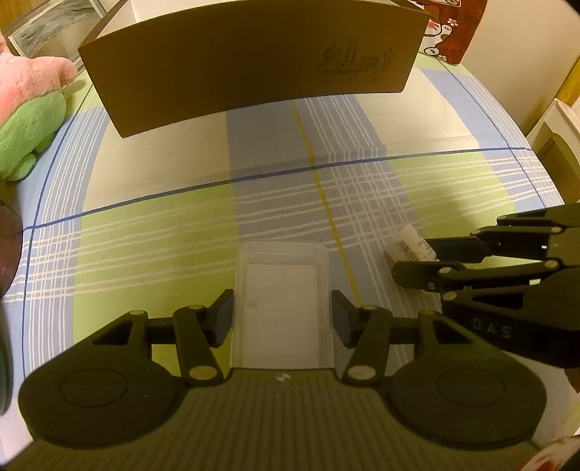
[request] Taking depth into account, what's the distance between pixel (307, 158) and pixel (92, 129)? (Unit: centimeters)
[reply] approx. 26.1 centimeters
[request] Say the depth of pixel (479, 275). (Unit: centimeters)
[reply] approx. 10.4 centimeters
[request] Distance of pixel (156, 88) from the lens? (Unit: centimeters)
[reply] approx. 20.7 centimeters
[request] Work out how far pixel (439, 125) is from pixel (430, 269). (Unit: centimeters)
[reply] approx. 22.2 centimeters
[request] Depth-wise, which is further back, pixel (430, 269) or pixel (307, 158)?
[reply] pixel (307, 158)
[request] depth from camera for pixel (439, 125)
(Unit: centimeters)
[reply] approx. 27.0 centimeters
